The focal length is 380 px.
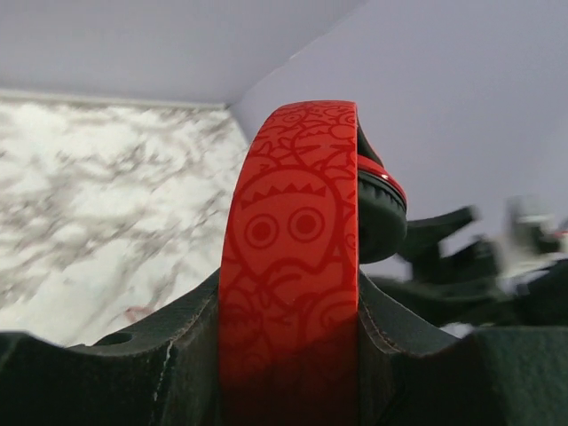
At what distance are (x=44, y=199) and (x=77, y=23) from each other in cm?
21.6

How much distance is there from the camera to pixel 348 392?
0.092 metres

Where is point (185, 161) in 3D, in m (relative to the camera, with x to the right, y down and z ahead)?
(-0.181, -0.095, 0.730)

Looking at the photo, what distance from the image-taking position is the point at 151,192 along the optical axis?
63.3cm

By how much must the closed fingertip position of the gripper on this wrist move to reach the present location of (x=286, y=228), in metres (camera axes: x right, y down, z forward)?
(-0.002, -0.016, -0.043)

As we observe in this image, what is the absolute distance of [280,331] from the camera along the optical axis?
98 mm

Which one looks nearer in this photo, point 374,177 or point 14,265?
point 374,177

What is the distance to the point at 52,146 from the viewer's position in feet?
1.749

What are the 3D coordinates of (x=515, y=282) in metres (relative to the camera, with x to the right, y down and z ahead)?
(0.240, 0.072, 0.379)

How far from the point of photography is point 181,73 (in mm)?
703

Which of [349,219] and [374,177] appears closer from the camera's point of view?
[349,219]

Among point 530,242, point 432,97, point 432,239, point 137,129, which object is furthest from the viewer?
point 432,97

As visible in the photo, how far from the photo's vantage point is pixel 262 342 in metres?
0.098

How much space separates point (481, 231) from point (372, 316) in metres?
0.763

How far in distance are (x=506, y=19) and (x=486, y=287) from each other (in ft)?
1.864

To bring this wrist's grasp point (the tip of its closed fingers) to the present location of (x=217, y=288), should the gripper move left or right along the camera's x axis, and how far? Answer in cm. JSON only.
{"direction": "left", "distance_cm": 2.2}

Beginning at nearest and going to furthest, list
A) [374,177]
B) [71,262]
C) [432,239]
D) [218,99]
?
[374,177]
[432,239]
[71,262]
[218,99]

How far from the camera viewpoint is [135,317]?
0.516 meters

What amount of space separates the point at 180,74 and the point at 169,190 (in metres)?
0.217

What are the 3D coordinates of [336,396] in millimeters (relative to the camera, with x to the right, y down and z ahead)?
(13, 45, 93)

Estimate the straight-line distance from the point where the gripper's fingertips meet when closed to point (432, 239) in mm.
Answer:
317

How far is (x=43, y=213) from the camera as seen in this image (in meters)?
0.483

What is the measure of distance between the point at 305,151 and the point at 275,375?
64mm

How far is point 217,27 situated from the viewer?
0.622m

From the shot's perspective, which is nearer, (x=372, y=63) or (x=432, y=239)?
(x=432, y=239)

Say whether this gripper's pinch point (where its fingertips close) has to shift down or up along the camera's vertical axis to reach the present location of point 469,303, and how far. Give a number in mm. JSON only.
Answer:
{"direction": "down", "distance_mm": 60}
